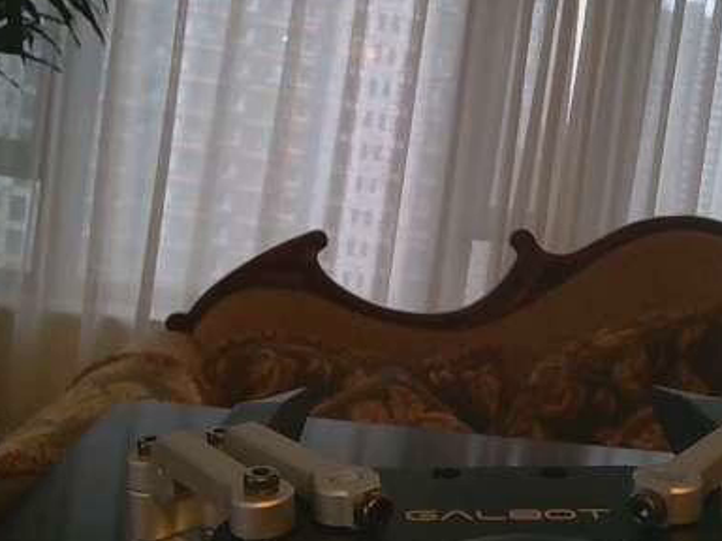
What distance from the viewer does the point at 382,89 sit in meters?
2.485

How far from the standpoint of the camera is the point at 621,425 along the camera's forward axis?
1.677 metres

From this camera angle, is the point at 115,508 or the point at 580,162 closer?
the point at 115,508

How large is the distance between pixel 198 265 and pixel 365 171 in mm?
636

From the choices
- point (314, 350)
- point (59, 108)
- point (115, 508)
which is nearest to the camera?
point (115, 508)

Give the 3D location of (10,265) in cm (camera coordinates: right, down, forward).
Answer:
(-112.7, -1.9, 252.9)

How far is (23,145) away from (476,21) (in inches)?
60.67

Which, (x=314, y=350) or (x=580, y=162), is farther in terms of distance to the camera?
(x=580, y=162)

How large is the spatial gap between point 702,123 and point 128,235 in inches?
80.49

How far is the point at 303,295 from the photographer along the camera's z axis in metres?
1.938

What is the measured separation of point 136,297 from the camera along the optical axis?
2533 mm

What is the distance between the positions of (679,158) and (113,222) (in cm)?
197.8

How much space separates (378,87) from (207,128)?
0.580 metres

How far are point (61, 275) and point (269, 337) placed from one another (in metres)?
1.095

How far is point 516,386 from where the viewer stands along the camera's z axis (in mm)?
1786

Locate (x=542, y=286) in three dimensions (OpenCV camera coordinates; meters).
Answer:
(0.496, 0.043, 1.989)

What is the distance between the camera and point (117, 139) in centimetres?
247.5

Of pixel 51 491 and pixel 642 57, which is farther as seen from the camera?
pixel 642 57

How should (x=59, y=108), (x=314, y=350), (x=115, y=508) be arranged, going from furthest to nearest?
(x=59, y=108) > (x=314, y=350) > (x=115, y=508)

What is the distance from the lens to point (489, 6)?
8.099ft

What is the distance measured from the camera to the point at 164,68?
8.042 ft

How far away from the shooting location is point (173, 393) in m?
1.504

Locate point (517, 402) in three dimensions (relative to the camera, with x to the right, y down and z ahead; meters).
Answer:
(0.377, 0.317, 1.760)
